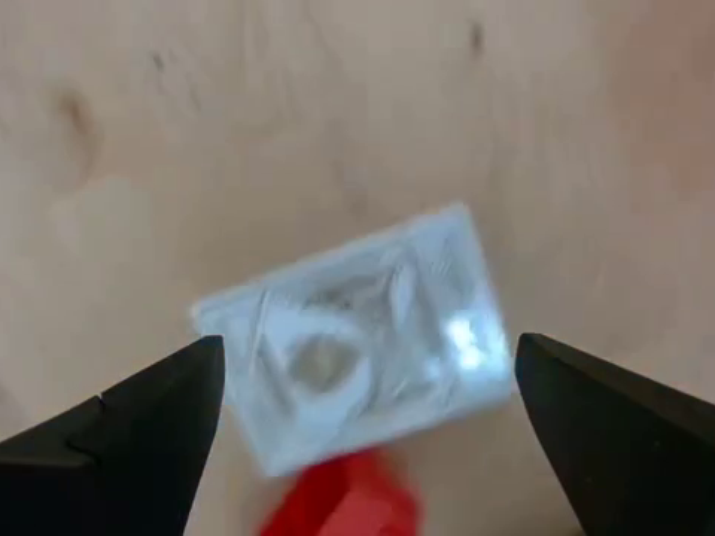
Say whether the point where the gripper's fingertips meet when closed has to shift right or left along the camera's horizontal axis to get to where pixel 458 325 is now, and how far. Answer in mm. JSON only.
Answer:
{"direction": "right", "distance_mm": 34}

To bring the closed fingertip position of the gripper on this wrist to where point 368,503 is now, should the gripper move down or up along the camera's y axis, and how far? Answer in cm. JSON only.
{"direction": "down", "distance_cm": 6.4}

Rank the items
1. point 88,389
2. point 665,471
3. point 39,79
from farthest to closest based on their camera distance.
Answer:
point 88,389 → point 39,79 → point 665,471

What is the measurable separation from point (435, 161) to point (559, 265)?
0.06 metres

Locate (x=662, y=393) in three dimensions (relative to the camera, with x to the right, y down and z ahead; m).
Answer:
(0.047, 0.020, 0.078)

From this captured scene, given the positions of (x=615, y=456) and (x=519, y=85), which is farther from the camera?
(x=519, y=85)

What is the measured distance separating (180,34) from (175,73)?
0.038ft

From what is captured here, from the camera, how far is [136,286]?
16.2 centimetres

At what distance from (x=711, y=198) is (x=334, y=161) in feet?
0.44

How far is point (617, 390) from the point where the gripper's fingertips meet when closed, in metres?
0.05

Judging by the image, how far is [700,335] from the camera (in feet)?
0.63

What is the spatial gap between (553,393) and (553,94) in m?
0.11

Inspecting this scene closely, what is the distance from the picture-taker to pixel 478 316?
7.05 inches

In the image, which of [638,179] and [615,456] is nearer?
[615,456]

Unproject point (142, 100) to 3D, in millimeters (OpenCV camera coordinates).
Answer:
(-69, -53, 149)

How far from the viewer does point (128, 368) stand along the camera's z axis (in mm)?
168

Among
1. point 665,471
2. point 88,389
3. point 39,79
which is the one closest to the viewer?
point 665,471

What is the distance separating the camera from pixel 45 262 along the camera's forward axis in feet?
0.51

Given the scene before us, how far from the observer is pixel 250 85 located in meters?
0.15

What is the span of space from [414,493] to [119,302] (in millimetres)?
134

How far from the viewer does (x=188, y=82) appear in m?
0.15

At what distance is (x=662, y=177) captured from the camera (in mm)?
176

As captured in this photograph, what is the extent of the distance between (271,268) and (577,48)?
0.408 ft

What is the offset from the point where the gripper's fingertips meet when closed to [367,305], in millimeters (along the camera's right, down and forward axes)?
(1, -6, 62)

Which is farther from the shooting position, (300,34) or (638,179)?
(638,179)

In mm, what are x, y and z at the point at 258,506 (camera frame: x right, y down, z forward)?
(-39, 94, 187)

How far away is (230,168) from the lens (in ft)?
0.51
